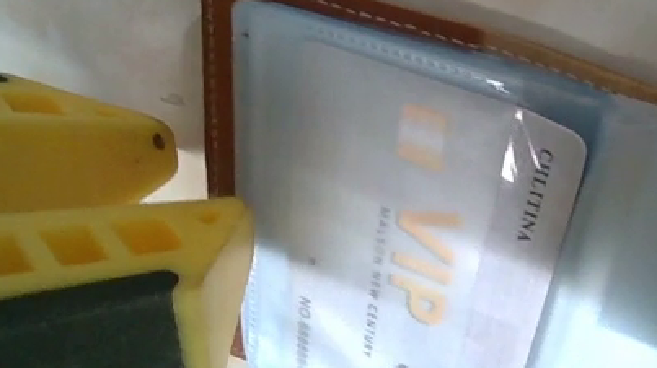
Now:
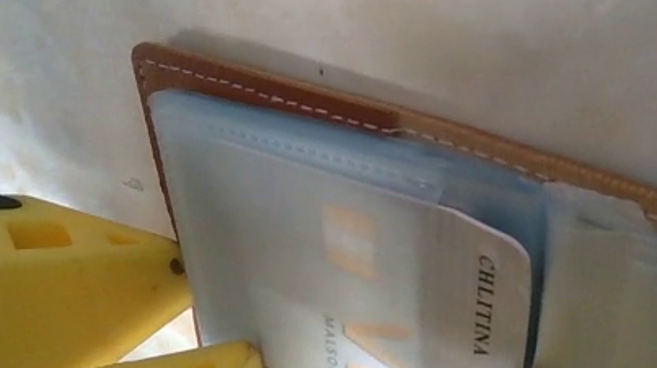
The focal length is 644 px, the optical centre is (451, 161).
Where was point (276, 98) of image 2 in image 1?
[363, 13]
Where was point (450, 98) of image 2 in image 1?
[524, 16]
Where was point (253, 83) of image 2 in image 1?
out of view
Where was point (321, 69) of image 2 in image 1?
out of view
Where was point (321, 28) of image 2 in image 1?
out of view
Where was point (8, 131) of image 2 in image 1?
[29, 45]
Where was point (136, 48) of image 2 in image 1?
out of view
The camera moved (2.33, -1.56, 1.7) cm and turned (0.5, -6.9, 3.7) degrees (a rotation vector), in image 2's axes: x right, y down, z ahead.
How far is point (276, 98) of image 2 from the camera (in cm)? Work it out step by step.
Match in image 1: (363, 13)
Lens distortion: small
With the camera's turn undone = (363, 13) rotated by (-0.5, 6.9, -3.7) degrees = (432, 24)
Parallax in x = 432 - 276 = 156 px
Pixels from centre = 432 - 451 = -19 px
Depth = (focal length * move right - pixels from centre * move ahead) / parallax = (644 * 2.33 - (-19) * 1.7) / 156 = (1500.52 - (-32.3)) / 156 = 1532.82 / 156 = 9.8 cm
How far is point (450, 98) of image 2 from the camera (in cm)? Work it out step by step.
Match in image 1: (524, 16)
Lens distortion: small
With the camera's turn undone = (524, 16) rotated by (-0.5, 6.9, -3.7) degrees = (594, 12)
Parallax in x = 594 - 450 = 144 px
Pixels from centre = 594 - 451 = 143 px
Depth = (focal length * move right - pixels from centre * move ahead) / parallax = (644 * 2.33 - 143 * 1.7) / 144 = (1500.52 - 243.1) / 144 = 1257.42 / 144 = 8.7 cm
